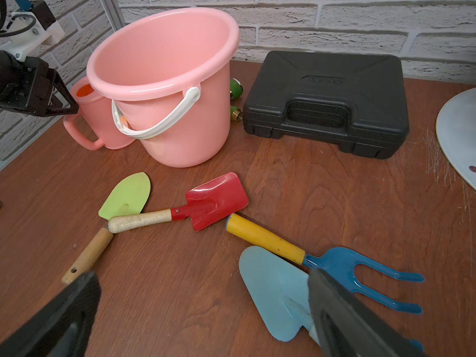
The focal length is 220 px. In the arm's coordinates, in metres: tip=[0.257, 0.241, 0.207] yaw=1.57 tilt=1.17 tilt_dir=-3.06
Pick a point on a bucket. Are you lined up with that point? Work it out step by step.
Bucket: at (159, 66)
Spot straight below the gripper: (240, 330)
Offset right in the picture ≈ -0.107 m
Offset up in the picture ≈ 0.368 m
Picture right, in the arm's axes = (cos(yaw), sin(yaw)) = (cos(1.57), sin(1.57)) = (0.001, 1.000)
Picture up, in the arm's axes = (-sin(yaw), cos(yaw)) = (-1.000, 0.001)
Move = offset right × picture right + offset up × picture up = -0.107 × (0.001, 1.000) + 0.368 × (-1.000, 0.001) = (-0.368, -0.107) m
Goal = tip + move = (0.257, 0.241) + (-0.368, -0.107) = (-0.111, 0.134) m
Distance to move = √((-0.368)² + (-0.107)²) = 0.383 m
Lined up (within 0.02 m)? 0.383 ≥ 0.02, so no
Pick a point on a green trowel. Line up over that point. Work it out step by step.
Green trowel: at (125, 202)
Spot straight below the gripper: (240, 330)
Offset right in the picture ≈ -0.185 m
Offset up in the picture ≈ 0.171 m
Picture right, in the arm's axes = (cos(yaw), sin(yaw)) = (cos(1.57), sin(1.57)) = (0.001, 1.000)
Picture up, in the arm's axes = (-sin(yaw), cos(yaw)) = (-1.000, 0.001)
Move = offset right × picture right + offset up × picture up = -0.185 × (0.001, 1.000) + 0.171 × (-1.000, 0.001) = (-0.171, -0.185) m
Goal = tip + move = (0.257, 0.241) + (-0.171, -0.185) = (0.086, 0.056) m
Distance to move = √((-0.171)² + (-0.185)²) = 0.252 m
Lined up already (within 0.02 m)? 0.252 ≥ 0.02, so no
